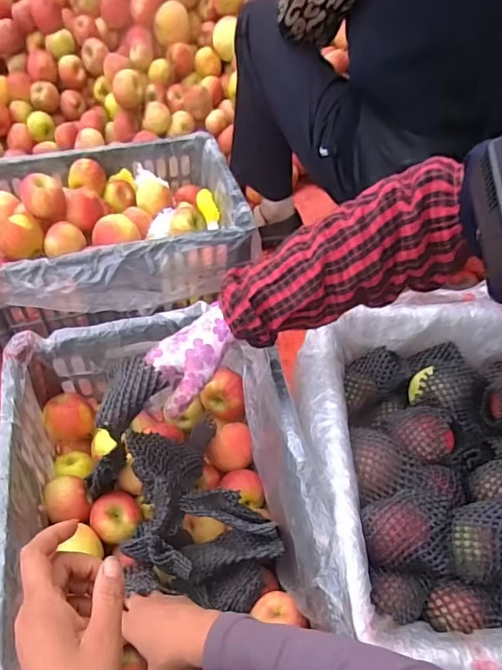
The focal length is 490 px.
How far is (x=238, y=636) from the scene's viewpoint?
354 mm

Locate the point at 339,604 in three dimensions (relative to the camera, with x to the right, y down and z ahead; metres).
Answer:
(0.088, 0.264, 0.429)

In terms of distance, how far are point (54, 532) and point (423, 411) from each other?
1.635ft

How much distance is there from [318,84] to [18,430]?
82.2 centimetres

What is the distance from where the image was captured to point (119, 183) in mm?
1090

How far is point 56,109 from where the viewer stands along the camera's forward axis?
150.9 cm

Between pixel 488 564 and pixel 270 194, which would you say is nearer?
pixel 488 564

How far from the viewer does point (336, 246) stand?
0.567 meters

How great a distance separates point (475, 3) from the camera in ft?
2.692

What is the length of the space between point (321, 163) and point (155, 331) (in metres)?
0.516

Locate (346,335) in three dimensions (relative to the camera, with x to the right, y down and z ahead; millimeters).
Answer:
(134, 16, 738)

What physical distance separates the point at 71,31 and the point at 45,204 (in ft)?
2.710

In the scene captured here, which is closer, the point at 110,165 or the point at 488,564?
the point at 488,564

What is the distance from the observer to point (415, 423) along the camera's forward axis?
627mm

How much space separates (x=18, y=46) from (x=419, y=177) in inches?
55.18

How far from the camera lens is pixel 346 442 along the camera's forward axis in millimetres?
574

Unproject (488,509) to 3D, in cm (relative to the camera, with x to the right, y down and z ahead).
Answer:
(25.7, 19.7, 52.3)

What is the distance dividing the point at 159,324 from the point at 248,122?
0.688m

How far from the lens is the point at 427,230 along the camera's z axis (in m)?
0.556

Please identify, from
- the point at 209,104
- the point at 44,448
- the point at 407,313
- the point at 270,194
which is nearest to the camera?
the point at 44,448

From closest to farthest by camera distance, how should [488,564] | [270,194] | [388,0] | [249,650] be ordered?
[249,650] < [488,564] < [388,0] < [270,194]

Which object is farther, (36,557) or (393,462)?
(393,462)

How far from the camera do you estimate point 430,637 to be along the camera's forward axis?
1.361 ft
